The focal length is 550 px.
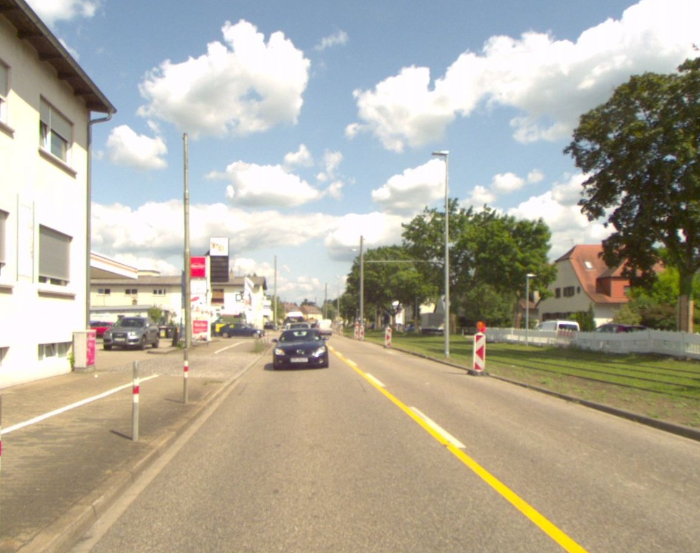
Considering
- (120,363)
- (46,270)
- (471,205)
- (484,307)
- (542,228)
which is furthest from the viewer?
(484,307)

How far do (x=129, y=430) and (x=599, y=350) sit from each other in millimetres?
25204

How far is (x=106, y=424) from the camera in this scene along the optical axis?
7.94 m

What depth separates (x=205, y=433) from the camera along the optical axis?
805 centimetres

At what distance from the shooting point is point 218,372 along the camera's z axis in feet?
55.5

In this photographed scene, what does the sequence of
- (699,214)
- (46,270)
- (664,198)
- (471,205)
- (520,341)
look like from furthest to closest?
(471,205) → (520,341) → (664,198) → (699,214) → (46,270)

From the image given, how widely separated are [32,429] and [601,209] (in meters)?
27.2

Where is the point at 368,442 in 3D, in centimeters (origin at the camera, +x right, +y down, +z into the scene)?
(21, 225, 734)

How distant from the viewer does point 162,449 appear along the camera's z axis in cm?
659

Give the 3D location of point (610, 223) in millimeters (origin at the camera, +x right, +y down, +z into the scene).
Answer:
(12447, -2382, 28611)

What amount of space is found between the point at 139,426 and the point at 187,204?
70.5 feet

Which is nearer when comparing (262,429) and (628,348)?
(262,429)

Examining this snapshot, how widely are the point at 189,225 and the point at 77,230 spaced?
1373cm

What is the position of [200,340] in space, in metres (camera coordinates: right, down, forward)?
(-8.44, 3.60, 29.97)

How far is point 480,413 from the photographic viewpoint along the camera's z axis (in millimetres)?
9831

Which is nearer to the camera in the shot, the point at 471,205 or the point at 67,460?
the point at 67,460

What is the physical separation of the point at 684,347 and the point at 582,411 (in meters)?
14.4

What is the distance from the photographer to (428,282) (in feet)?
234

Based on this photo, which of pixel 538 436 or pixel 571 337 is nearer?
pixel 538 436

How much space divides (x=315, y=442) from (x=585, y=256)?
60.6m

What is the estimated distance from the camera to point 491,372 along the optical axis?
17809 millimetres

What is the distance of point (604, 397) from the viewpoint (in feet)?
40.0

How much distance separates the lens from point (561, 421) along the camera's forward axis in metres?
9.50
